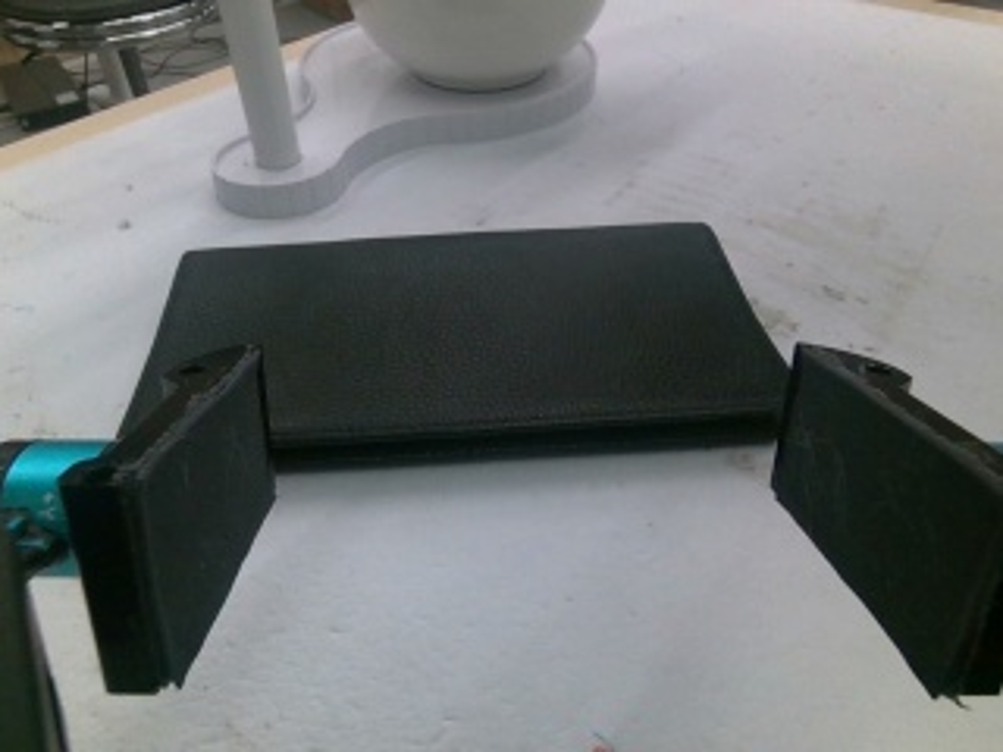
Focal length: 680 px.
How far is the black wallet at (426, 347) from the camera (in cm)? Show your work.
True size ≈ 18.7 cm
Edges: (148, 362), (762, 330)
Size in the image = √((762 - 148)² + (362 - 330)²) = 615 px
Depth = focal length × true size / size in the image = 680 × 18.7 / 615 = 20.7 cm
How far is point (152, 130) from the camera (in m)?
0.358
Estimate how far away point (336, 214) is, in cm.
29.5
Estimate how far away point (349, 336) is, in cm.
21.0
